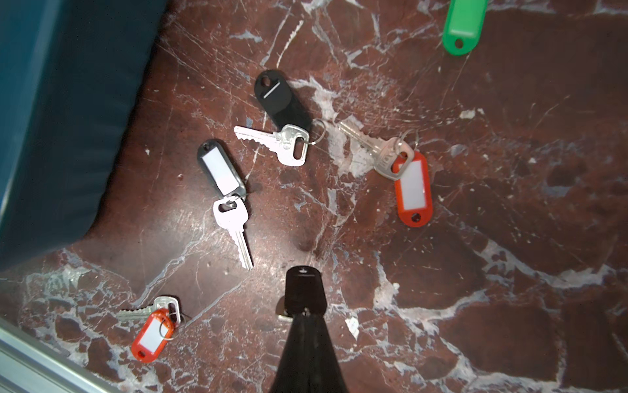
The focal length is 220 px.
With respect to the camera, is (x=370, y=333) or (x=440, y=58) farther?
(x=370, y=333)

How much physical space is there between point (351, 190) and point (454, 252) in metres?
0.085

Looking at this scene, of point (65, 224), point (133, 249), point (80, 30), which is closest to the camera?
point (80, 30)

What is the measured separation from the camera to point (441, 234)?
156 mm

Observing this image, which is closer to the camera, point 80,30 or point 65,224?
point 80,30

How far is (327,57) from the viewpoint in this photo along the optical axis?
5.79 inches

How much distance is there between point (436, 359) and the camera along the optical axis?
0.166m

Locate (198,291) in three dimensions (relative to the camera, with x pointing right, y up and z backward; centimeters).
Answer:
(-8.4, -6.8, -17.1)

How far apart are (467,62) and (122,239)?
0.272 metres

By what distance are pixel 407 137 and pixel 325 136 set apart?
0.182 feet

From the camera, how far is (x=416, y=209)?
15.2 cm

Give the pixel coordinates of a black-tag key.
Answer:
(302, 289)

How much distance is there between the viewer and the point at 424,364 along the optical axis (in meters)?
0.167

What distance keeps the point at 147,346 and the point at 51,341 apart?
0.286ft

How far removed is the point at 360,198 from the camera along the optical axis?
156 millimetres

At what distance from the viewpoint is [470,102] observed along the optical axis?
14.5 centimetres

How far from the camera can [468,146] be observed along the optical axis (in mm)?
148

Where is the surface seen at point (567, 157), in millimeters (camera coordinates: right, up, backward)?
(172, 25, -145)
